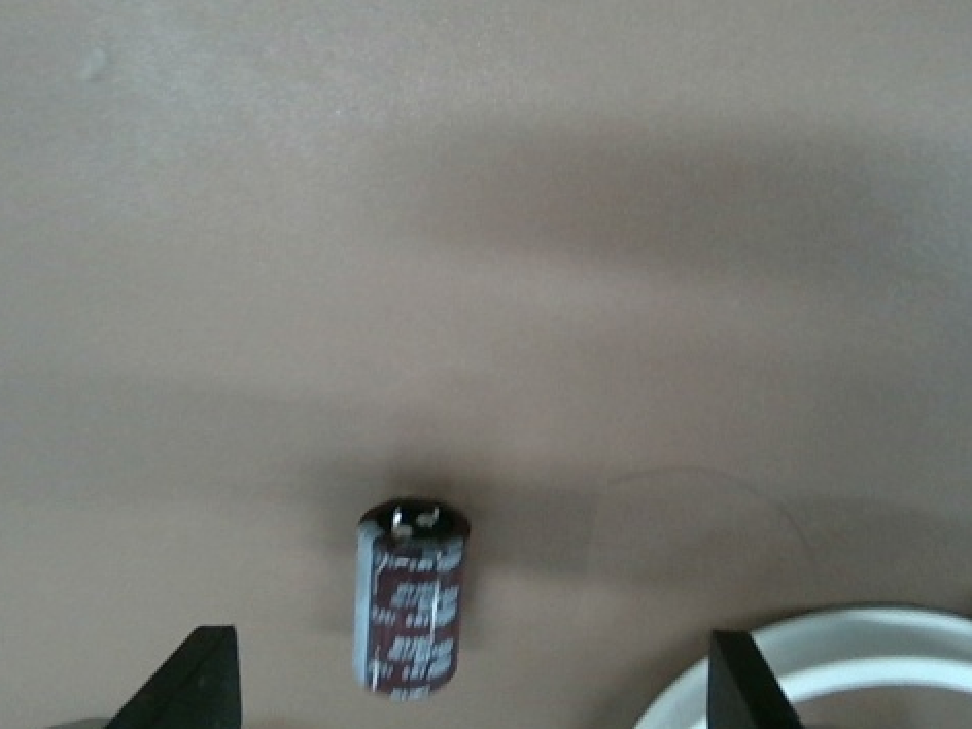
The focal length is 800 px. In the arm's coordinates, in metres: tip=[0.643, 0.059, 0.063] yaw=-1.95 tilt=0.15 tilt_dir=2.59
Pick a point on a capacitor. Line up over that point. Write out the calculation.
Capacitor: pixel (408, 538)
Where the gripper would land: (493, 529)
Offset right in the image ≈ -0.020 m
Offset up in the image ≈ 0.007 m
Image right, in the arm's axes = (cos(yaw), sin(yaw)) = (cos(-1.95), sin(-1.95)) = (-0.370, -0.929)
Image up, in the arm's axes = (-sin(yaw), cos(yaw)) = (0.929, -0.370)
Move = offset right × image right + offset up × image up = -0.020 × (-0.370, -0.929) + 0.007 × (0.929, -0.370) = (0.014, 0.016) m
New position = tip + move = (0.643, 0.059) + (0.014, 0.016) = (0.657, 0.075) m
Distance to move = √(0.014² + 0.016²) = 0.021 m
Lined up already (within 0.02 m)? 0.021 ≥ 0.02, so no
